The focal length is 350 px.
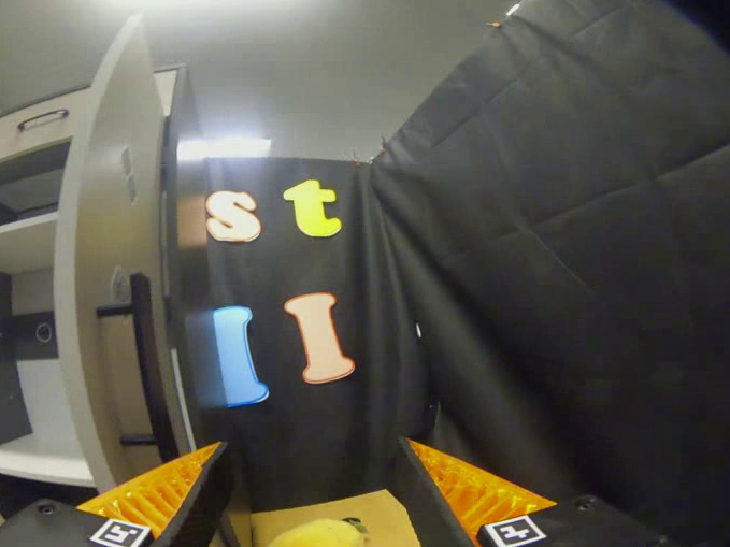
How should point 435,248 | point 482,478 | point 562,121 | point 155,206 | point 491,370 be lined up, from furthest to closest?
point 435,248
point 491,370
point 562,121
point 155,206
point 482,478

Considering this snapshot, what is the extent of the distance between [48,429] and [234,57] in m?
1.98

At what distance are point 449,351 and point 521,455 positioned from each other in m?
0.40

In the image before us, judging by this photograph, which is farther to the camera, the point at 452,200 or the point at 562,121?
the point at 452,200

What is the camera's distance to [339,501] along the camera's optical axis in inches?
32.43

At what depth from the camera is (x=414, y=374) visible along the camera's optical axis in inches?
40.95

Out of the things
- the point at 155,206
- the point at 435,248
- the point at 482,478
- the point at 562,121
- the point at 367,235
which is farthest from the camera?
the point at 367,235

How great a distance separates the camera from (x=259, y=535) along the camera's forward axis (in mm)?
599

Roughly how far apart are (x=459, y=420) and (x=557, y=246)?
0.64m

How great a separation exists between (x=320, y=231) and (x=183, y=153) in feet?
2.29

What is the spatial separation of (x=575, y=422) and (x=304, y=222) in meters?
1.01

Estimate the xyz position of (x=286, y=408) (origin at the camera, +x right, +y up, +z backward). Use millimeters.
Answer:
(-214, -437, -888)

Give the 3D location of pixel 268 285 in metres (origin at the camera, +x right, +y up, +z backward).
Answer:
(-0.280, -0.037, -0.972)

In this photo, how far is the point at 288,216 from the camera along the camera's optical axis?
1.09 m

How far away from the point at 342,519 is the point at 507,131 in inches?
46.50

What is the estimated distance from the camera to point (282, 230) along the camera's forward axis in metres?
1.06

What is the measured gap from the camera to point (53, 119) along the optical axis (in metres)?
0.39

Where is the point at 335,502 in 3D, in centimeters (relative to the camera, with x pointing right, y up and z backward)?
(-5.6, -77.4, -81.9)

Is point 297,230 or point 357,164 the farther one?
point 357,164

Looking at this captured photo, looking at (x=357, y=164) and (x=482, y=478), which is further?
(x=357, y=164)

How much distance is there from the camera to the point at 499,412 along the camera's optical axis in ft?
2.60

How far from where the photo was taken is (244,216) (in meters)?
1.00

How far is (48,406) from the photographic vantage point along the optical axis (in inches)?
19.52
